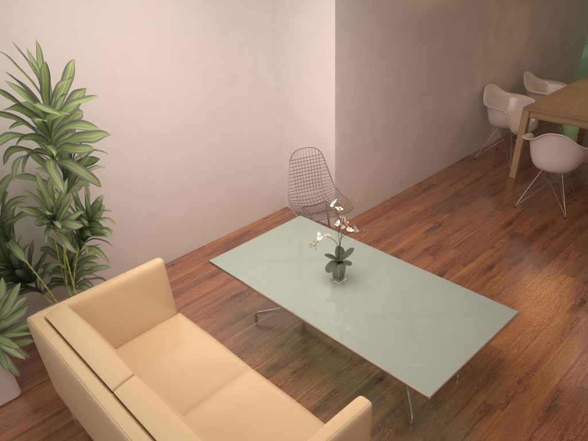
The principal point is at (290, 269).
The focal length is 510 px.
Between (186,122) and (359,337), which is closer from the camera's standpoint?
(359,337)

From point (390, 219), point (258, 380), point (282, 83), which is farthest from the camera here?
point (390, 219)

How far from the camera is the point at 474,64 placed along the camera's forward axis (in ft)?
19.0

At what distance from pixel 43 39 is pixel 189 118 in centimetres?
126

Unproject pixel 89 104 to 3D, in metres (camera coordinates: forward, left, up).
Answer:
(3.69, 1.46, 1.20)

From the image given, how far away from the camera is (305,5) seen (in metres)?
4.23

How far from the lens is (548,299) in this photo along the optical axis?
4011mm

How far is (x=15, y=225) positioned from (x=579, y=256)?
4.62 metres

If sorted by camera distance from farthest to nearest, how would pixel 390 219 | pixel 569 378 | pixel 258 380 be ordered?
pixel 390 219 → pixel 569 378 → pixel 258 380

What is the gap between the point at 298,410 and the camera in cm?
266

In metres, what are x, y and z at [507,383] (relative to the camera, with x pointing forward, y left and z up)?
(3.30, -1.41, -0.74)

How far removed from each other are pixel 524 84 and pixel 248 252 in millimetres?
4829

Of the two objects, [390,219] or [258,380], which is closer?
[258,380]

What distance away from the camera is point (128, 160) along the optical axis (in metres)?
4.07

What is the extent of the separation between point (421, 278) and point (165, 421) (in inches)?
77.0

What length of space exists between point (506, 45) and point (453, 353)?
4969mm

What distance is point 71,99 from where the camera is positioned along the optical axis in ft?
9.78

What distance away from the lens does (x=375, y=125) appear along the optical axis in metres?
4.97

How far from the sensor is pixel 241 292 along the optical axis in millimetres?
4281

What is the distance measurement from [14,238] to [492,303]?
3.02 meters

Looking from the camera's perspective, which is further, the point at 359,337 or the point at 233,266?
the point at 233,266

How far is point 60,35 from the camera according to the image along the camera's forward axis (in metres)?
3.39

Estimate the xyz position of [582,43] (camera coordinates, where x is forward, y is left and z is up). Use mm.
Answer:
(7765, -4480, 3460)
